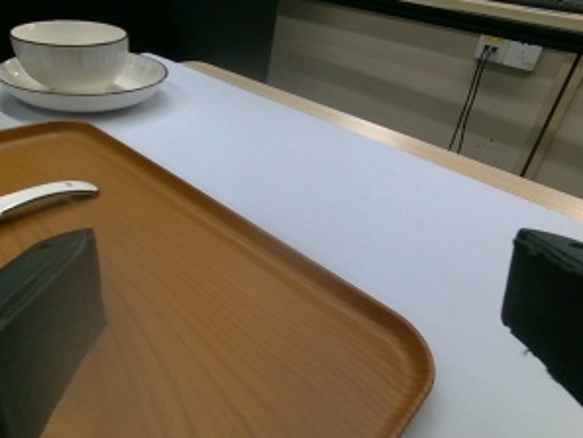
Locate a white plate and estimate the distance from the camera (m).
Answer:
(134, 77), 0.494 m

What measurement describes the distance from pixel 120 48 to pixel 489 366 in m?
0.42

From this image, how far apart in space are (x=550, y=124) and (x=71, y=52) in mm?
1327

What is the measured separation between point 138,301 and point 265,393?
85 mm

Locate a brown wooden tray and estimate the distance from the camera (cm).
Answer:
(242,313), 22.6 cm

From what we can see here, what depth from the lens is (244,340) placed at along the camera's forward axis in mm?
212

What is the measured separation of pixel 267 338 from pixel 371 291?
3.03 inches

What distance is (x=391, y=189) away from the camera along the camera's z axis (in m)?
0.37

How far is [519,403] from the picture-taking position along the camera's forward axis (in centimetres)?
20.7

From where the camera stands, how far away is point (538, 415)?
0.668 feet

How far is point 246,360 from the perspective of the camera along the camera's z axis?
7.93 inches

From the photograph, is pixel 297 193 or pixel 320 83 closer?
pixel 297 193

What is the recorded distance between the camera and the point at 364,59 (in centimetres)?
150.0

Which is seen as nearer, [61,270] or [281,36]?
[61,270]

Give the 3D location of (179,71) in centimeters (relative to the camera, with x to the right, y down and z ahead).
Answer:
(-15.8, -20.8, 59.2)

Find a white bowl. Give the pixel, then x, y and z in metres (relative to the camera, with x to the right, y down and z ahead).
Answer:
(67, 50), at (-0.210, -0.159, 0.385)

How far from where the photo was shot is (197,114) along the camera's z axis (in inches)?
18.25

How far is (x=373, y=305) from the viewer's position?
23.3cm

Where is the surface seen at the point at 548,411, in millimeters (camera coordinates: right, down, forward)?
(119, 89, 206)

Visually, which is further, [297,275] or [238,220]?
[238,220]
